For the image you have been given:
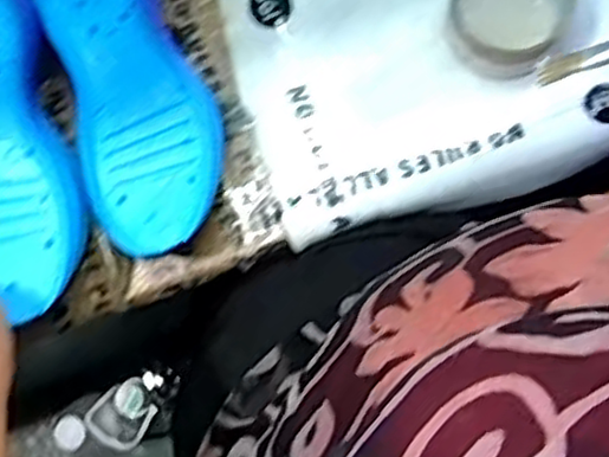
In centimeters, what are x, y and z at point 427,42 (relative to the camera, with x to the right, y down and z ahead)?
(9.0, -13.7, 58.2)

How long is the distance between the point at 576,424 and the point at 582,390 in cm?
1.3

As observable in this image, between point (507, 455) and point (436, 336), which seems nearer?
point (507, 455)

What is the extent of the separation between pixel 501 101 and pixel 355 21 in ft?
0.40

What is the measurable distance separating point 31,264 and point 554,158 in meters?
0.36

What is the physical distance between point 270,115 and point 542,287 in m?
0.27

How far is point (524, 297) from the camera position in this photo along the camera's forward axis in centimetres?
37.5

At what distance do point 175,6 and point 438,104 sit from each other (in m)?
0.21

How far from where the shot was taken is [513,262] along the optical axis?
1.310ft

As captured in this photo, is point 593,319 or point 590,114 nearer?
point 593,319

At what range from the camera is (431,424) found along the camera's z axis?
263 millimetres

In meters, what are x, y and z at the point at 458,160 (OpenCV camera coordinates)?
(0.108, -0.048, 0.564)

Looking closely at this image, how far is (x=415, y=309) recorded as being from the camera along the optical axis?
40.7cm

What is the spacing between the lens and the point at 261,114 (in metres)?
0.58

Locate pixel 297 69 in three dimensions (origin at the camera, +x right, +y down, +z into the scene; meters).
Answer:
(-0.005, -0.115, 0.582)

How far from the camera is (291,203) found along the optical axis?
0.57 metres

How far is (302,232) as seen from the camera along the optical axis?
0.57 m

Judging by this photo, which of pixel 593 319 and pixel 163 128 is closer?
pixel 593 319

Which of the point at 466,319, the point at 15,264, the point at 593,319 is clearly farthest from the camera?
the point at 15,264

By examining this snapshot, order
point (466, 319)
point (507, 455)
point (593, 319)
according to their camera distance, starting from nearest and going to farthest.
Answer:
point (507, 455) < point (593, 319) < point (466, 319)

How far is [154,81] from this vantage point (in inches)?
21.73

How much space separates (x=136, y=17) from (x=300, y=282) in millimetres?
214

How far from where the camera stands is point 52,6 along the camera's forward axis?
551mm
